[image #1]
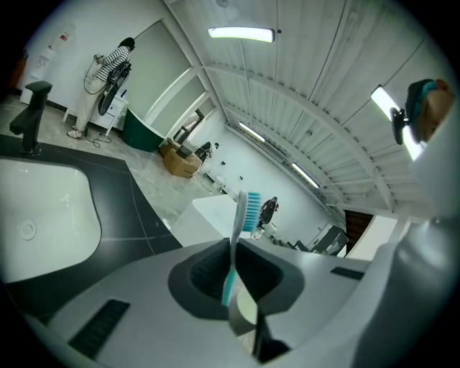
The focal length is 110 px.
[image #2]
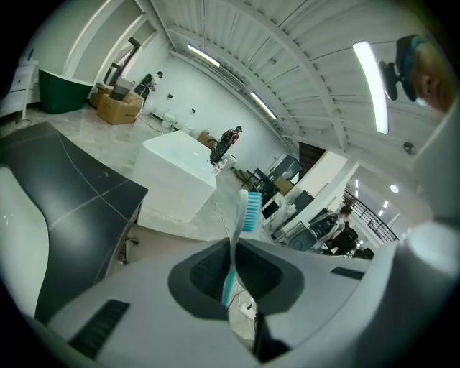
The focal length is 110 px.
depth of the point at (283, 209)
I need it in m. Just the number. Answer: 2.16
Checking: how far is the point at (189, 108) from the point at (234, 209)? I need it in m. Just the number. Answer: 4.05
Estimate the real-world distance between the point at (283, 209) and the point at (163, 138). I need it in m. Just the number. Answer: 2.43
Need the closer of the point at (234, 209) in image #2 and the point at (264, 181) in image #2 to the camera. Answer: point at (234, 209) in image #2
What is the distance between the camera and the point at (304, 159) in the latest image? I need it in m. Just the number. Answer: 3.57
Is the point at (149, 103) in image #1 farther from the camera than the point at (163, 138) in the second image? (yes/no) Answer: Yes.
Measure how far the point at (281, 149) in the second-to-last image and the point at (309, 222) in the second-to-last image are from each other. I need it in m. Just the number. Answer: 3.34
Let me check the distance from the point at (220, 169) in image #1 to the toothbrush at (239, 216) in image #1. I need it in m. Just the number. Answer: 5.05
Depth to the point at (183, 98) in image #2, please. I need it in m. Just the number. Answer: 3.29
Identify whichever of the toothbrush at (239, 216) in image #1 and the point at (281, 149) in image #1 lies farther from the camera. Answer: point at (281, 149) in image #1
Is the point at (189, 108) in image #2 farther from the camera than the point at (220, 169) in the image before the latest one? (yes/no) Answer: No.
